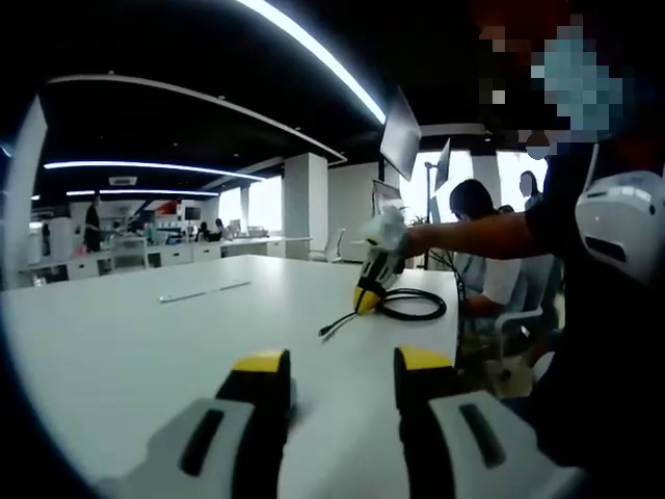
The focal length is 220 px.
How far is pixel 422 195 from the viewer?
15.067 ft

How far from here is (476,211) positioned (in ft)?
2.634

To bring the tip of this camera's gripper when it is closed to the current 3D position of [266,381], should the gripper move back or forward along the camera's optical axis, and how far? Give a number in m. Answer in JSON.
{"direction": "back", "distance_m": 0.053}

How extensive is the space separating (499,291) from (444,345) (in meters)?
0.641

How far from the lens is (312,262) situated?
1.043 metres

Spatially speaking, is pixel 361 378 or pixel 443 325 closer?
pixel 361 378

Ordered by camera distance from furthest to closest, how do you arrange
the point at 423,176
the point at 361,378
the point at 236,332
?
the point at 423,176 > the point at 236,332 > the point at 361,378

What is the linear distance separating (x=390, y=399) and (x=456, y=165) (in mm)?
5127

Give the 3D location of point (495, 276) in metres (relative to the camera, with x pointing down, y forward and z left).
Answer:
(0.103, 0.704, -0.625)

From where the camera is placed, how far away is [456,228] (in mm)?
401

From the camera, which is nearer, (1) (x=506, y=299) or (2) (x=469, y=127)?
(1) (x=506, y=299)

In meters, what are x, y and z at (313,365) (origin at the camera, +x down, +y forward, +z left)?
(0.141, 0.242, 0.030)

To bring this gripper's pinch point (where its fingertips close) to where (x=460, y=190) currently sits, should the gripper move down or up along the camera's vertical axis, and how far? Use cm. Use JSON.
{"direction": "up", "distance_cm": 31.8}

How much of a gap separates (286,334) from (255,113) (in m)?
3.442

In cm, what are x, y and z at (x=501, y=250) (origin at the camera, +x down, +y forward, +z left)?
(0.0, 34.4, -32.2)

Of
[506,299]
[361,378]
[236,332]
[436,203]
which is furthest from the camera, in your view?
[436,203]

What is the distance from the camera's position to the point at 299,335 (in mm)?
323

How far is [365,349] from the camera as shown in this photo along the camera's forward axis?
277 millimetres

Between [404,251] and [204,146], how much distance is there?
467.8 centimetres

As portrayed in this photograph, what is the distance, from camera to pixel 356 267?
0.914 meters

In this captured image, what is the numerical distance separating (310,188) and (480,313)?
4.265m

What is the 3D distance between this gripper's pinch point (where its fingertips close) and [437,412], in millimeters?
81

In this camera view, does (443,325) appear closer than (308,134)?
Yes

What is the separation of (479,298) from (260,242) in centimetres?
294.7

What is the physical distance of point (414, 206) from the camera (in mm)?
4726

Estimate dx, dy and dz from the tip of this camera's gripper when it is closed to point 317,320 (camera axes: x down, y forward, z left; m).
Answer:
(0.076, 0.255, 0.033)

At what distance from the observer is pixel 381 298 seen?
40.2cm
